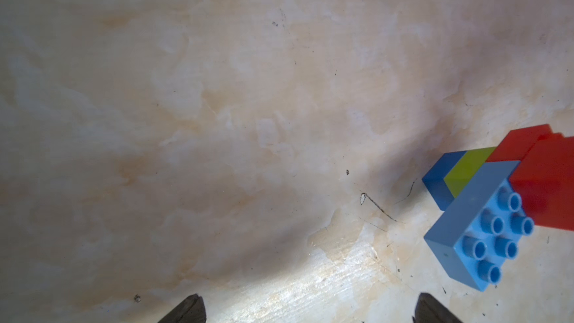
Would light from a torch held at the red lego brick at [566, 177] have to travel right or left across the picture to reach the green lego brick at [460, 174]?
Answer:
left
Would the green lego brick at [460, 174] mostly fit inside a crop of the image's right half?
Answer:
yes
